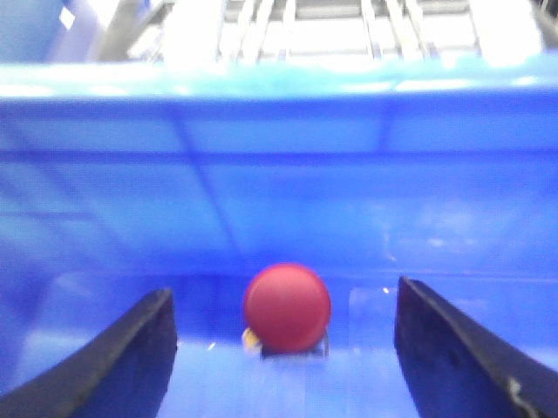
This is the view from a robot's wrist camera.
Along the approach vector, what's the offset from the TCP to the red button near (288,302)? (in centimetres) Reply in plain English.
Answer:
Along the gripper's pointing direction, the red button near (288,302) lies ahead of the fingertips by 5.6 centimetres.
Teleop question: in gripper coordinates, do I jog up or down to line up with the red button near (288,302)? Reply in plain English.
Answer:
For pointing at the red button near (288,302), the required vertical shift in the end effector's frame is down.
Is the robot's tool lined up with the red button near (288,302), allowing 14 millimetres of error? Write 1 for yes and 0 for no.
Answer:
0
